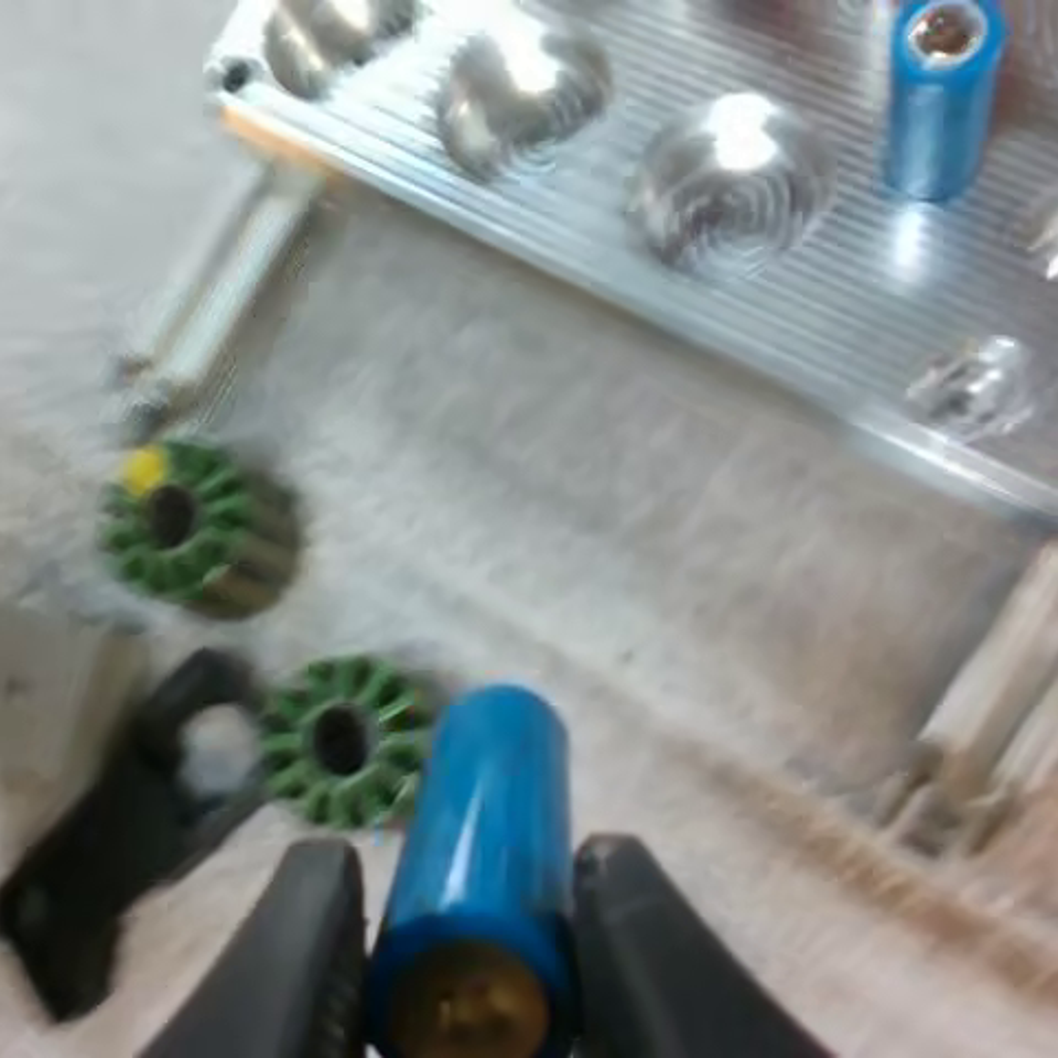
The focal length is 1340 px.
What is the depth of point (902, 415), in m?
0.258
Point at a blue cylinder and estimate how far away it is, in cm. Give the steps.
Pixel: (948, 42)
Endpoints: (891, 97), (992, 101)
Span in the image = √((992 − 891)² + (101 − 97)²) = 101 px
Physical span ≈ 1.7 cm
Depth = focal length × physical span ÷ span in the image = 1340 × 1.7 ÷ 101 = 22.6 cm
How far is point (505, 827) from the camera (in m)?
0.117
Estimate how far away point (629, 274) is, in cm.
28.2
